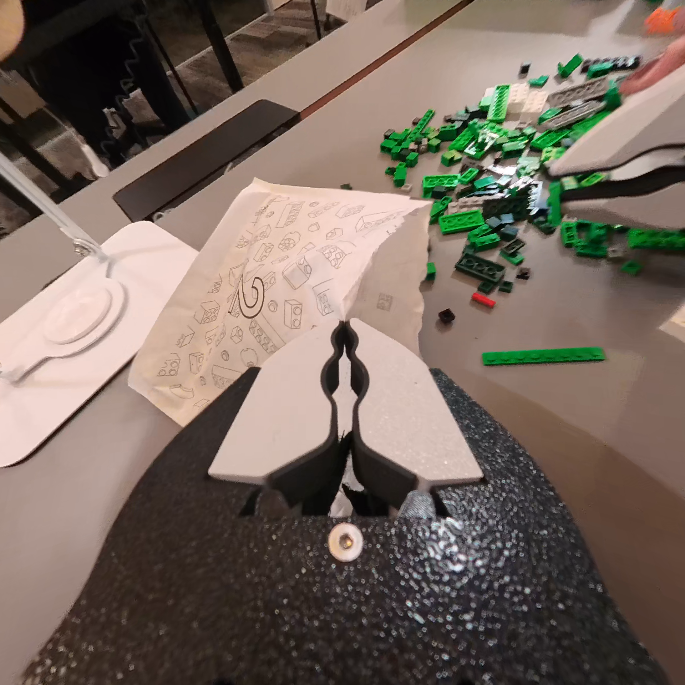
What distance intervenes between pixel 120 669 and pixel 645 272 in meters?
0.285

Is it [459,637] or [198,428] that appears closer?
[459,637]

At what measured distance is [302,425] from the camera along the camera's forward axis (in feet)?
0.248

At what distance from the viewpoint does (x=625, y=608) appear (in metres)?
0.121

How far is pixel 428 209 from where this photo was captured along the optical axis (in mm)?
154

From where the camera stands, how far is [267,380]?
3.56 inches

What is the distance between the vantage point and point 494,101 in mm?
299

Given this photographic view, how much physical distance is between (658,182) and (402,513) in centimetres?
18.2

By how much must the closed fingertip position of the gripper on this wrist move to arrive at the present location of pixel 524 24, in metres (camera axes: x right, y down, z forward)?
(0.234, -0.400, 0.226)

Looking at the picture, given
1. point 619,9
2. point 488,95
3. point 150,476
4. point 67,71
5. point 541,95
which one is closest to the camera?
point 150,476

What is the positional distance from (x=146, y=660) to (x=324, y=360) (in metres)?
0.074

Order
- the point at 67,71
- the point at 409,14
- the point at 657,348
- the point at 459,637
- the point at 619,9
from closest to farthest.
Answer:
1. the point at 459,637
2. the point at 657,348
3. the point at 619,9
4. the point at 409,14
5. the point at 67,71

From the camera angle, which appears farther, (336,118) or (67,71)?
(67,71)

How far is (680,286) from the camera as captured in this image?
17.8 cm

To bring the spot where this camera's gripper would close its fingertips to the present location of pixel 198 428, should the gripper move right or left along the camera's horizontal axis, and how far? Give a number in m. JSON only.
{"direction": "left", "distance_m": 0.038}

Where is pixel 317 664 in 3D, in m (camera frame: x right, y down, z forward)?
(-0.003, 0.042, 0.038)

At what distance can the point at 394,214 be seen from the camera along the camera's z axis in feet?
0.501

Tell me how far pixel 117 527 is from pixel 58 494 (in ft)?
0.711

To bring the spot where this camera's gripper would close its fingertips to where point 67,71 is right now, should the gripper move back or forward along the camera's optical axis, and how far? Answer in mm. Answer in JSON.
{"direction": "forward", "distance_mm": 988}

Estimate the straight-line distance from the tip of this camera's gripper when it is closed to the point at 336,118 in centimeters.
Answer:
34.2

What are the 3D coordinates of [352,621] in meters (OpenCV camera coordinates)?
(0.001, 0.040, 0.041)

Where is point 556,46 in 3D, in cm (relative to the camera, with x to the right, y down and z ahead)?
(24.5, -33.9, 32.9)

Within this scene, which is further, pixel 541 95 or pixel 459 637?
pixel 541 95

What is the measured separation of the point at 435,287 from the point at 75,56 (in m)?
1.705

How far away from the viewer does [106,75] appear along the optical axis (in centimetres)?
110.9

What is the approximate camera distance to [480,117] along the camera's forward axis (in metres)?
0.295

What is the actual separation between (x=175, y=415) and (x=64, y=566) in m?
0.102
